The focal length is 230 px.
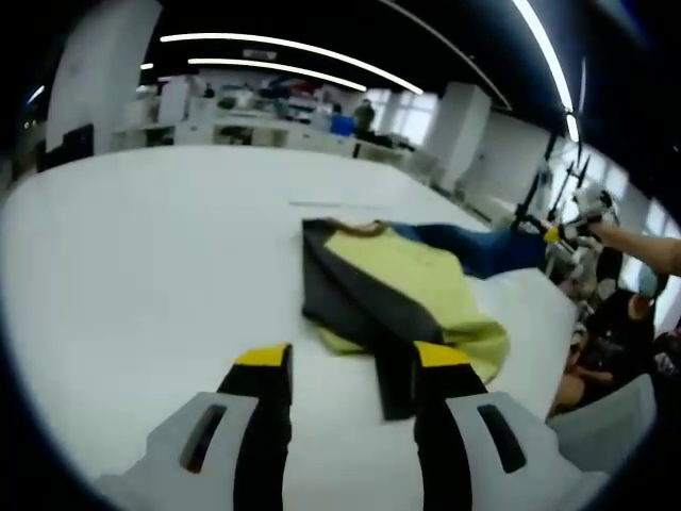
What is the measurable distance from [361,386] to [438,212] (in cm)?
66.3

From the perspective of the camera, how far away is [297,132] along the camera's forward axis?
6.676 ft

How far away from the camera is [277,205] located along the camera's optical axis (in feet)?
1.404

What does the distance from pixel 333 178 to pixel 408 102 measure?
5.591 metres

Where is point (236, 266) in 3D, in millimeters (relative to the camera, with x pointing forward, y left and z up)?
(259, 141, -20)

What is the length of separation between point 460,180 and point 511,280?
12.747 ft

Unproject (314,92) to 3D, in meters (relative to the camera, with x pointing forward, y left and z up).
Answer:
(4.996, 0.952, 4.295)

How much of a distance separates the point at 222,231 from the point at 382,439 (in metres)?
0.336

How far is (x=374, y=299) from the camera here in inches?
9.26

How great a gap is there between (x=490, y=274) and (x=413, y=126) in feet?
17.773

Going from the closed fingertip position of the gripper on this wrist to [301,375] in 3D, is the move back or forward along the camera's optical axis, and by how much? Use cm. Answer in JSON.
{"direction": "forward", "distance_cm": 4.9}

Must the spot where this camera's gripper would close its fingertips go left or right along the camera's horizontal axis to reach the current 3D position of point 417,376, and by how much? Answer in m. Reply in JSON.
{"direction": "right", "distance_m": 0.032}

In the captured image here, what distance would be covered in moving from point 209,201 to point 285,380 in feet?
1.346

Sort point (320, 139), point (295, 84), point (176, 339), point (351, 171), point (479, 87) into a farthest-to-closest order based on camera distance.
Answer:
point (295, 84) → point (479, 87) → point (320, 139) → point (351, 171) → point (176, 339)

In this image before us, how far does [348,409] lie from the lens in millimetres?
155

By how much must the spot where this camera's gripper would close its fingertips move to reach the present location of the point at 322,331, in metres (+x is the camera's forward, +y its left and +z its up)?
(0.089, 0.024, -0.029)

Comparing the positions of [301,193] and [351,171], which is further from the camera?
[351,171]

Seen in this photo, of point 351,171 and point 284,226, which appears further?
point 351,171

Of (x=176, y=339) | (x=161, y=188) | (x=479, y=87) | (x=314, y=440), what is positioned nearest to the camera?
(x=314, y=440)

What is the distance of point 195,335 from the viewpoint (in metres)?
0.164

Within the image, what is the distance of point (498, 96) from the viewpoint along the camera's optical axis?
2.957m

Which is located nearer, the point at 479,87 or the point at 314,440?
the point at 314,440

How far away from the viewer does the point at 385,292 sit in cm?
24.3

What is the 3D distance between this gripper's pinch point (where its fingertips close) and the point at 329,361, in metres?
0.088

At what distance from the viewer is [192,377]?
0.132 meters

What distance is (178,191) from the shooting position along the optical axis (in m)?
0.376

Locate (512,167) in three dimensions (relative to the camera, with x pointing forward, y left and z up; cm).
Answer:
(347.4, -327.9, 167.5)
